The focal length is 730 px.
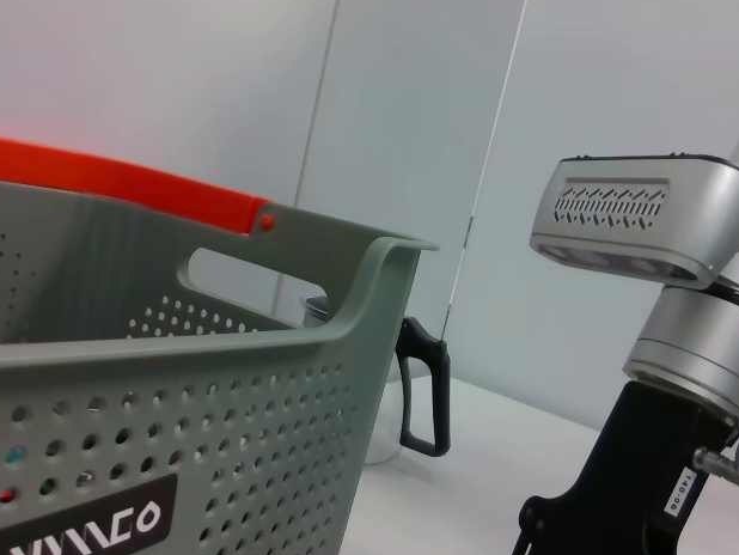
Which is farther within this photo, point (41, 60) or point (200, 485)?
point (41, 60)

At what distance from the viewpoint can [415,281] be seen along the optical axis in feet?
2.83

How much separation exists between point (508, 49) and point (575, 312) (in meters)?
0.33

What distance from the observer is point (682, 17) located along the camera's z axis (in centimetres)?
82.5

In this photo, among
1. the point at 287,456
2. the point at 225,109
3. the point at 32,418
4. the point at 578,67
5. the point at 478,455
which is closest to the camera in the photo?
the point at 32,418

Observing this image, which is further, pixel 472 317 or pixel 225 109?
pixel 472 317

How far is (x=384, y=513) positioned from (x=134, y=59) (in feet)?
1.12

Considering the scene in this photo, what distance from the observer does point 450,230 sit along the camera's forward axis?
90.3 cm

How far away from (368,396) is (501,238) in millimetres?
647

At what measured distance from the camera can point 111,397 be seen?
0.19 m

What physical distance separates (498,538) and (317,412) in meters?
0.28

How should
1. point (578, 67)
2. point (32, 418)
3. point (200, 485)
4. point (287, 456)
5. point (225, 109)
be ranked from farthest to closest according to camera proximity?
point (578, 67)
point (225, 109)
point (287, 456)
point (200, 485)
point (32, 418)

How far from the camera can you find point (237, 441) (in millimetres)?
240

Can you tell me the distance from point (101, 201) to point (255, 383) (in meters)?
0.26

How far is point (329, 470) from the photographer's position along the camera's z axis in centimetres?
30.2

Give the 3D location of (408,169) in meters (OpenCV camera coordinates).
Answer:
(0.041, -0.115, 0.773)

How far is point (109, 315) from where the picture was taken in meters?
0.45

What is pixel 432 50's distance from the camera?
0.75m

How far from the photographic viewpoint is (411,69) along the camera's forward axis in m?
0.73

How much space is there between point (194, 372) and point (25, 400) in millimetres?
51

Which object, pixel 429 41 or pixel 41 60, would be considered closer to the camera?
pixel 41 60

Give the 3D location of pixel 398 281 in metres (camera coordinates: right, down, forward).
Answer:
(0.012, 0.002, 0.306)

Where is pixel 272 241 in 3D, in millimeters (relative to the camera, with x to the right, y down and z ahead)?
(-55, -20, 407)
